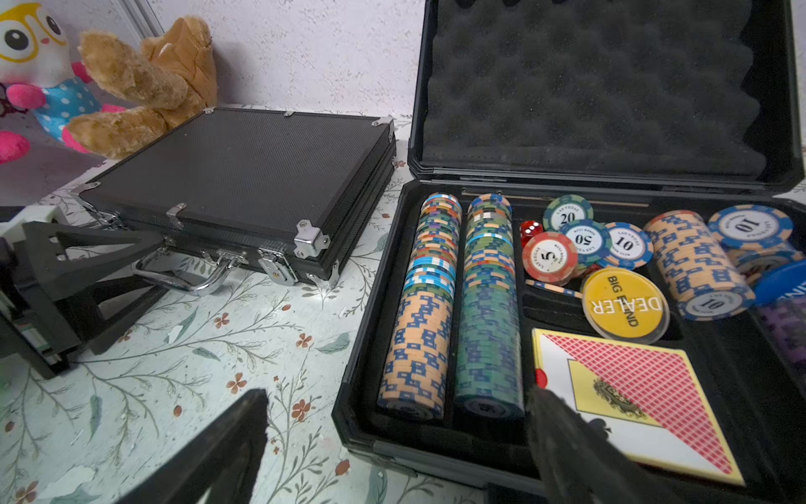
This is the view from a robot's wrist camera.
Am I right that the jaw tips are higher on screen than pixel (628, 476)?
yes
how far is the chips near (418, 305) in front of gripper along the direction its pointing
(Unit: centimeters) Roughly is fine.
9 centimeters
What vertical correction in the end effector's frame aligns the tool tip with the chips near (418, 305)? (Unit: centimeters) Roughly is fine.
down 3 centimeters
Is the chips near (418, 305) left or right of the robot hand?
right
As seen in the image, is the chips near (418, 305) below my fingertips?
no
